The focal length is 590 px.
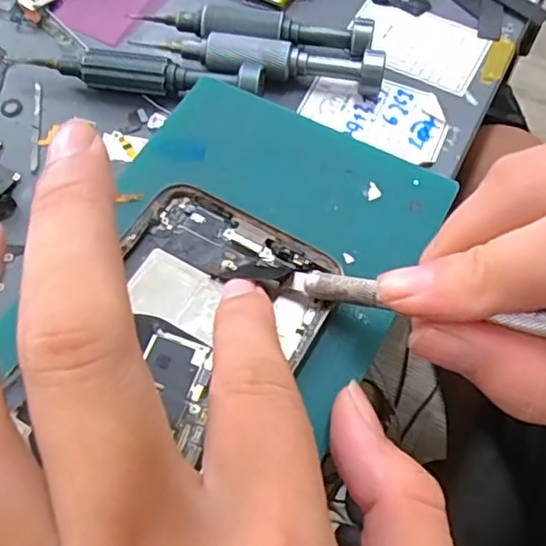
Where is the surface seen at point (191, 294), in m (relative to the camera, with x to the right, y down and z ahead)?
(-0.026, 0.007, 0.188)

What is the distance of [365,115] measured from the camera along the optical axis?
0.246 meters

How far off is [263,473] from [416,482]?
4.8 centimetres

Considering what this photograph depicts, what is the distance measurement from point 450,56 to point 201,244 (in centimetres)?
14.7

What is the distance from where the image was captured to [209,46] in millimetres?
247

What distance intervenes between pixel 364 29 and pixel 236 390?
6.91 inches

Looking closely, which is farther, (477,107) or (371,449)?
(477,107)

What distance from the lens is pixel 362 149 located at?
0.218 m

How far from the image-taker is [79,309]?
10.4 centimetres

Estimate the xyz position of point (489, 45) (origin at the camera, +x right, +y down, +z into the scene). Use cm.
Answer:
(9.5, -10.0, 26.3)

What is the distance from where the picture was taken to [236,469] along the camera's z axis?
118mm

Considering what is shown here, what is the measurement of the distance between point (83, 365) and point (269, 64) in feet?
0.581

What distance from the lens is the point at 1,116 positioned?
24.5cm

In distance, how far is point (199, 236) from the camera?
19.7 centimetres

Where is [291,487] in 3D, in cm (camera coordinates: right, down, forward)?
(0.4, 4.2, 11.7)

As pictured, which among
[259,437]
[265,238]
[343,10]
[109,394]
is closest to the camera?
[109,394]

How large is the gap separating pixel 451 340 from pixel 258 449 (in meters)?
0.063

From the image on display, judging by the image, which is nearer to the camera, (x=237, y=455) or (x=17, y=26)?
(x=237, y=455)

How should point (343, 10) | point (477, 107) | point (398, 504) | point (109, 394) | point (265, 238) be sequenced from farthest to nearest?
point (343, 10) → point (477, 107) → point (265, 238) → point (398, 504) → point (109, 394)

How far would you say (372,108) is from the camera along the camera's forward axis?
0.812 ft

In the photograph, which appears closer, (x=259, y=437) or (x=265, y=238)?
(x=259, y=437)

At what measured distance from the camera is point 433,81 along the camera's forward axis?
255 millimetres

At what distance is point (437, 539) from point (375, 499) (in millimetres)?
17
